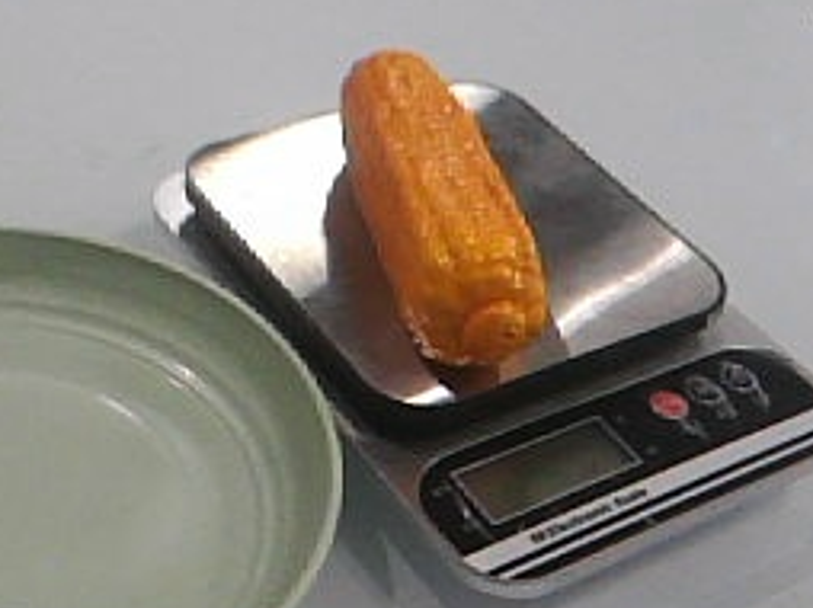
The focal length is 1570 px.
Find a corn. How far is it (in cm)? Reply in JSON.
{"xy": [456, 241], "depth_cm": 43.1}
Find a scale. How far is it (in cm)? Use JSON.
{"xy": [539, 465], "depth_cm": 44.5}
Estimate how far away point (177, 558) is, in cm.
42.5
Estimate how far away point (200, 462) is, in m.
0.451
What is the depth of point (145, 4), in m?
0.661
